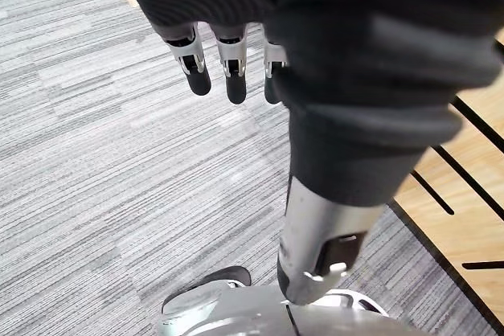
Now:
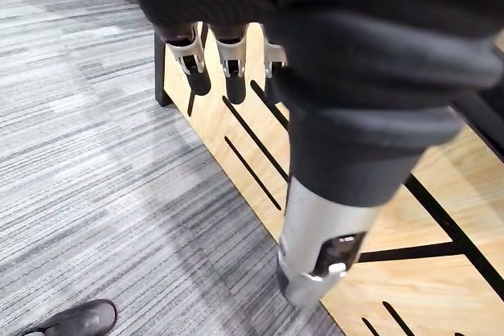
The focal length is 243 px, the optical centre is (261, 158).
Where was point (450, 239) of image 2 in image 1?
out of view
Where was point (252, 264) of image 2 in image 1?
[402, 264]
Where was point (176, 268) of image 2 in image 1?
hidden
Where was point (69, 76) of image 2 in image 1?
[227, 102]
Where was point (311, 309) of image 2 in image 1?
[467, 312]
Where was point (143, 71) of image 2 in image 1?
hidden
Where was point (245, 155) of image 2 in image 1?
hidden
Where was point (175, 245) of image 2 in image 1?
hidden
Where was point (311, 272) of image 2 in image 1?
on the gripper
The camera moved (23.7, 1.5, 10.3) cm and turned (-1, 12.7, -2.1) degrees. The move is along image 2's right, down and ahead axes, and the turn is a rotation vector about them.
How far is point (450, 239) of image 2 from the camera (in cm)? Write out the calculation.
In image 1: out of view, so can't triangulate
Estimated depth ≈ 25.8 cm
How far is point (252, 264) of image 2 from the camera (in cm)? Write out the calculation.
In image 1: (402, 264)
Lens distortion: small
Corrected for the turn = (402, 264) rotated by (1, -12.7, 2.1) degrees = (333, 253)
Parallax in x = 333 - 252 = 81 px
Pixels from centre = 333 - 261 = 72 px
Depth = (focal length × move right - pixels from centre × move ahead) / parallax = (243 × 23.7 - 72 × 10.3) / 81 = (5759.1 - 741.6) / 81 = 5017.5 / 81 = 61.9 cm
